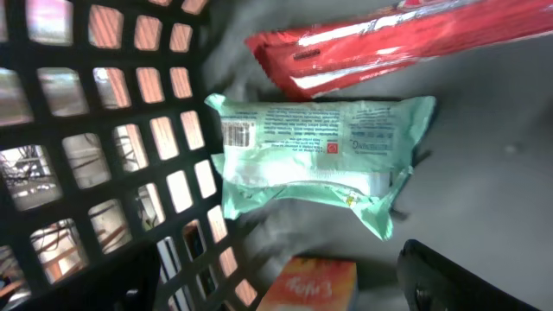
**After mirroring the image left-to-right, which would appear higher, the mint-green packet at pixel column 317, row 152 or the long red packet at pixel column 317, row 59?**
the long red packet

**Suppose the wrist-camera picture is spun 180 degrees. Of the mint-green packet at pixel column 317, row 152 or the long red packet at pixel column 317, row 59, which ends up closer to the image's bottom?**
the long red packet

